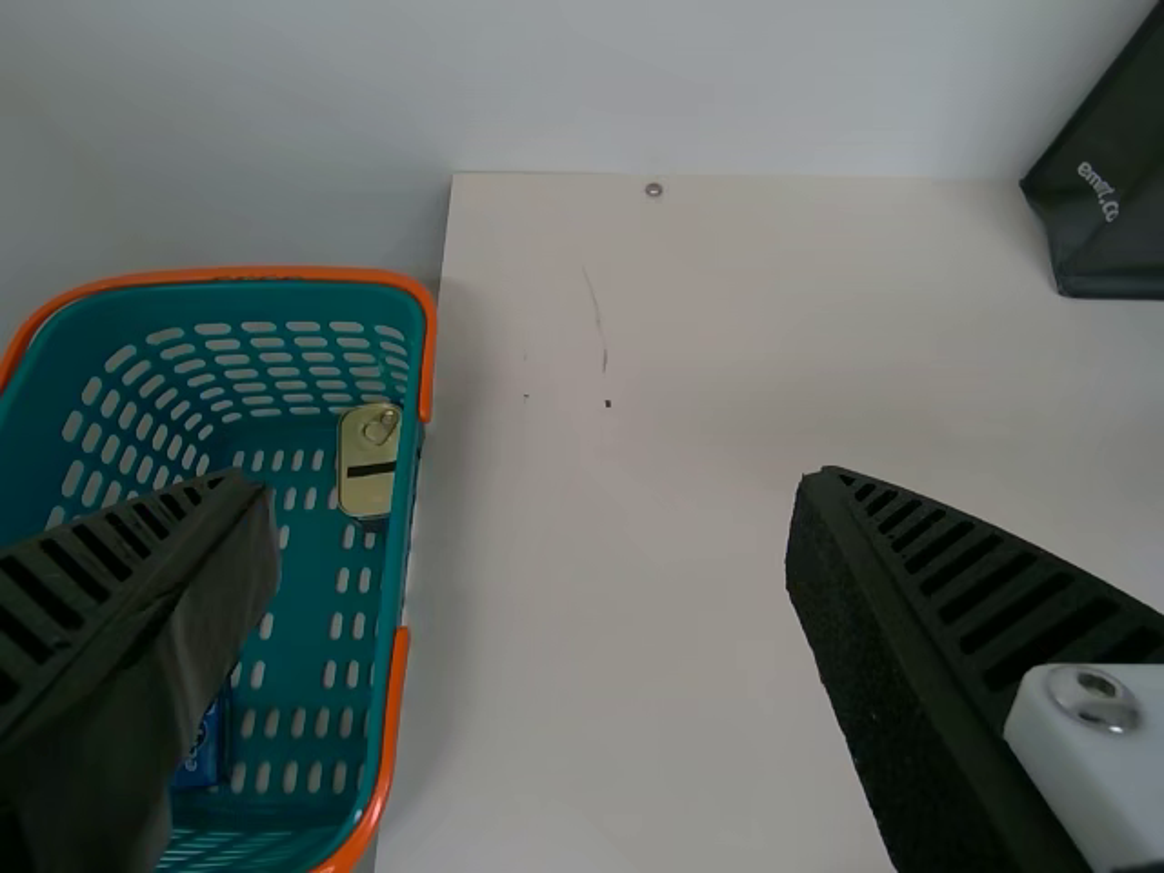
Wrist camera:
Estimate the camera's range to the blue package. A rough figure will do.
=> About 20in
